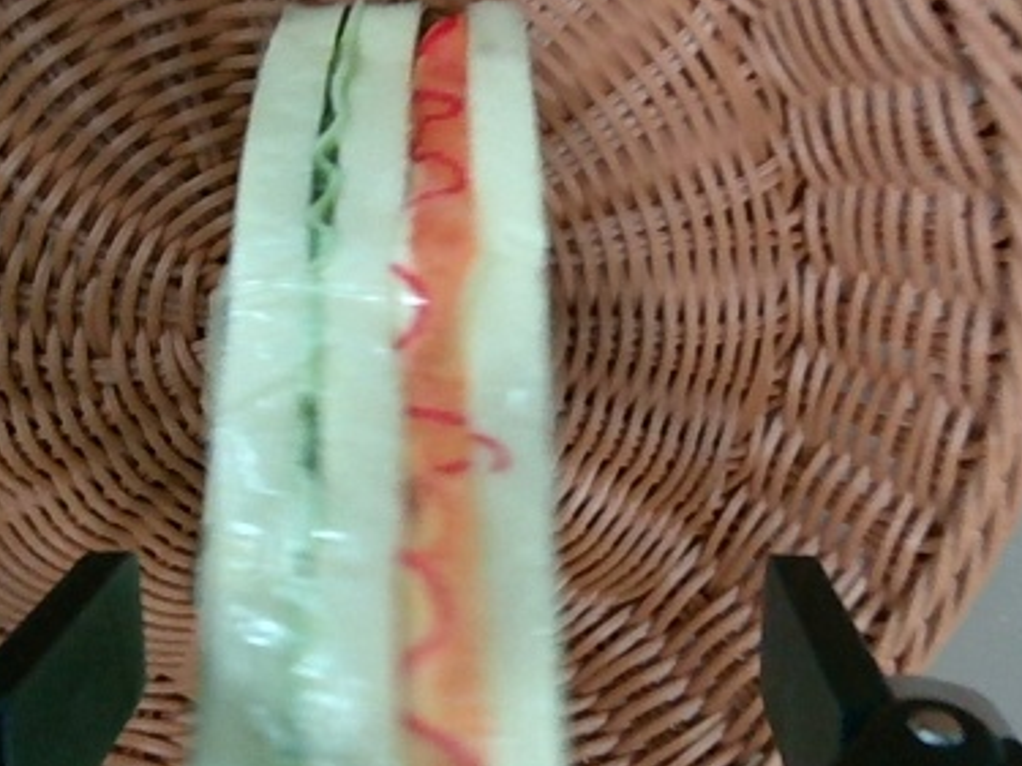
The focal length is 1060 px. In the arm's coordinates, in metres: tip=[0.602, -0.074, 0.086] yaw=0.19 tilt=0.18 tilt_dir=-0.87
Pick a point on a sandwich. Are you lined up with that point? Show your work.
Sandwich: pixel (382, 437)
Going straight down, the gripper lands at: (460, 570)
Offset right in the image ~ -0.010 m
Offset up in the image ~ 0.024 m
Image right, in the arm's axes = (cos(yaw), sin(yaw)) = (cos(0.19), sin(0.19)) = (0.982, 0.189)
Image up, in the arm's axes = (-sin(yaw), cos(yaw)) = (-0.189, 0.982)
Move = offset right * image right + offset up * image up = -0.010 * (0.982, 0.189) + 0.024 * (-0.189, 0.982) = (-0.014, 0.022) m
Target = tip + move = (0.602, -0.074) + (-0.014, 0.022) = (0.588, -0.052) m
Length of the move = sqrt((-0.014)**2 + 0.022**2) = 0.026 m
Lined up (within 0.02 m)? 0.026 >= 0.02, so no
